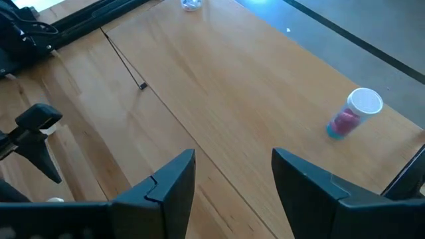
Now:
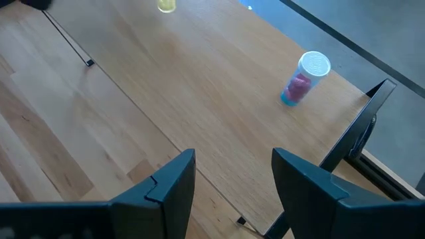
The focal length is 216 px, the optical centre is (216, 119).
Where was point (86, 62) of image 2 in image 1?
[140, 85]
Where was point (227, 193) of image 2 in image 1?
[270, 225]
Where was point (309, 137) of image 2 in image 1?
[358, 173]
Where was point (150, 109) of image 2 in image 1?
[198, 137]
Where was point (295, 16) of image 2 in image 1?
[337, 36]
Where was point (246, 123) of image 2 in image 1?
hidden
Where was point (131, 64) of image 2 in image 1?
[183, 94]
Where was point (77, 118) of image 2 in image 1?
[129, 136]
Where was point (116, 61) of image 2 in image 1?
[170, 90]
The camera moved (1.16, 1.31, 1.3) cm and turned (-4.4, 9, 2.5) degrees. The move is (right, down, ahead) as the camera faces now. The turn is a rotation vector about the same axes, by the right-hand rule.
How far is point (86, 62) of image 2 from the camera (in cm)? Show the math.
Same point in image 1: (140, 85)
Lens distortion: small
Without the rotation = (140, 85) rotated by (4.4, -9, -2.5) degrees = (96, 69)
Shift in x = 96 - 86 = 10 px
Pixels from centre = 96 - 216 = -120 px
Depth = (focal length · move right - pixels from centre · move ahead) / shift = (216 · 1.16 - (-120) · 1.3) / 10 = (250.56 - (-156)) / 10 = 406.56 / 10 = 40.7 cm
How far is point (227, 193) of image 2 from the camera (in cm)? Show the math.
Same point in image 1: (270, 225)
Lens distortion: small
Without the rotation = (270, 225) rotated by (4.4, -9, -2.5) degrees = (238, 201)
Shift in x = 238 - 227 = 11 px
Pixels from centre = 238 - 216 = 22 px
Depth = (focal length · move right - pixels from centre · move ahead) / shift = (216 · 1.16 - 22 · 1.3) / 11 = (250.56 - 28.6) / 11 = 221.96 / 11 = 20.2 cm
